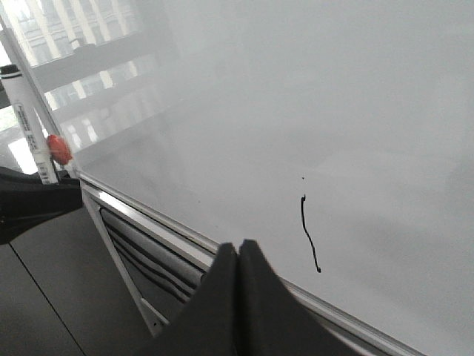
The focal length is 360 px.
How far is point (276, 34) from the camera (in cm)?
23.6
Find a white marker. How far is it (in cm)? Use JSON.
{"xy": [15, 85], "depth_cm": 28.2}
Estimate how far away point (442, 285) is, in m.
0.239
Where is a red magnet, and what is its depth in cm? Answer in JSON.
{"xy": [58, 146], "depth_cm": 31.1}
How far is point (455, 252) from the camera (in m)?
0.220
